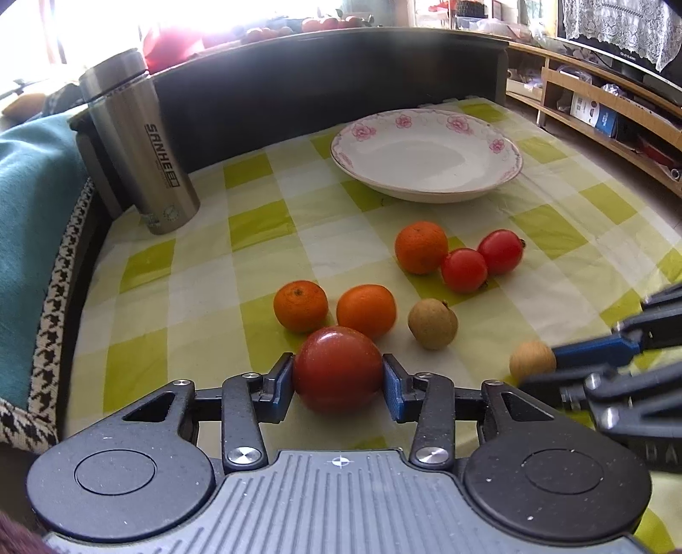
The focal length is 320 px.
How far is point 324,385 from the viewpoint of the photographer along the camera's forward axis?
12.5cm

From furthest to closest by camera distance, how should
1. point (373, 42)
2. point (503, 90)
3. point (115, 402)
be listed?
1. point (503, 90)
2. point (373, 42)
3. point (115, 402)

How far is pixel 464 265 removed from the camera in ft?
0.604

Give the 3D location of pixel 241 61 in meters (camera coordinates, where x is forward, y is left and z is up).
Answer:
(0.277, 0.111, 0.253)

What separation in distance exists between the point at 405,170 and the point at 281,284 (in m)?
0.165

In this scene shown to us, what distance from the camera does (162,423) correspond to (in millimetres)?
68

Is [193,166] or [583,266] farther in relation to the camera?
[193,166]

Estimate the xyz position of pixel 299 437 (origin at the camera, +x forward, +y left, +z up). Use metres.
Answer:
(0.148, 0.020, -0.075)

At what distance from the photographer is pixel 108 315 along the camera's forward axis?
215mm

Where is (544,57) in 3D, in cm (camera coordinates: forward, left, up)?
(88.4, -87.9, 99.5)

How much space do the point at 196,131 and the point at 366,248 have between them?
26.5cm

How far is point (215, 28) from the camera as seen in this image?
0.439 metres

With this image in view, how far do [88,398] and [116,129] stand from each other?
0.215m

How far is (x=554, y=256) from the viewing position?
0.207m

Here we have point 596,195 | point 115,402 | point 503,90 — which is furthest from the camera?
point 503,90

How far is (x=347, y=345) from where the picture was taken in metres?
0.129

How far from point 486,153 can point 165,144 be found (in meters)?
0.313

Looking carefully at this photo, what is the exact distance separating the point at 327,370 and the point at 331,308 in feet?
0.260

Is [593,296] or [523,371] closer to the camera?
[523,371]

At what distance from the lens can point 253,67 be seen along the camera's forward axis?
28.9cm

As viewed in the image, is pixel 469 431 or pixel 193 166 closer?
pixel 469 431

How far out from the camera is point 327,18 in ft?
1.166

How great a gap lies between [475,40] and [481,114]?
129 mm
